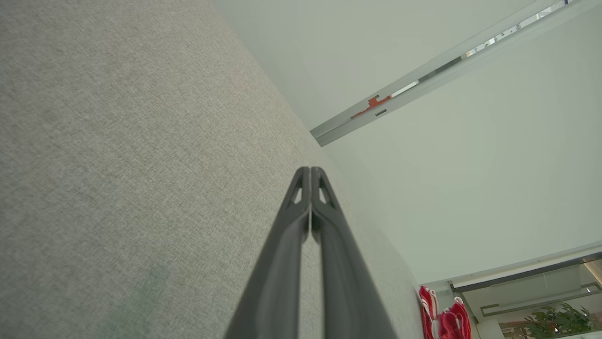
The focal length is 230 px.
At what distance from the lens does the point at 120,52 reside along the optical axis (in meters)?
0.188

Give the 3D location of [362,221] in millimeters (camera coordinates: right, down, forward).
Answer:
(129, 123, 475)

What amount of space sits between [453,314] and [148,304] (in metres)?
0.648

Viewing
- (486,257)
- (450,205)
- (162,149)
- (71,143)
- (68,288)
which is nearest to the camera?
(68,288)

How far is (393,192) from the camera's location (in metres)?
0.882

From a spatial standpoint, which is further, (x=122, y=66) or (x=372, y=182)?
(x=372, y=182)

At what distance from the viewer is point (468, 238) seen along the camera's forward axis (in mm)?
949

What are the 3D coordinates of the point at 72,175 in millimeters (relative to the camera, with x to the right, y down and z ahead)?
(-136, 8, 132)

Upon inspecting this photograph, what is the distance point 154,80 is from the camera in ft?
0.666

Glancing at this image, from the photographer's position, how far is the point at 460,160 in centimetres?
76.5

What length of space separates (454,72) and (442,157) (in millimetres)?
279

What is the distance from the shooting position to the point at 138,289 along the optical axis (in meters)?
0.137

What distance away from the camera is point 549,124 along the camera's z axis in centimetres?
65.4

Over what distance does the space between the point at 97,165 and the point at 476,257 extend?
1.328 m

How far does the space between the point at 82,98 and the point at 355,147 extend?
737mm

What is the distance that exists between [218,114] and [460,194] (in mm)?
917

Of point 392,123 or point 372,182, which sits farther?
point 372,182

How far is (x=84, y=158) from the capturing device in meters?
0.139

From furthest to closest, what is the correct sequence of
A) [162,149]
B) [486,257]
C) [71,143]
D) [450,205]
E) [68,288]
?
[486,257] > [450,205] > [162,149] > [71,143] > [68,288]

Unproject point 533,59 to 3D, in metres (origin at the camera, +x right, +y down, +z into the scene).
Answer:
(0.617, -0.273, 0.575)

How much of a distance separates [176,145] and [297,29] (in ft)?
1.889

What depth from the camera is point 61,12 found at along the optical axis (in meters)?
0.162

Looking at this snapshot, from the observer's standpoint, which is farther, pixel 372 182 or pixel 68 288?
pixel 372 182
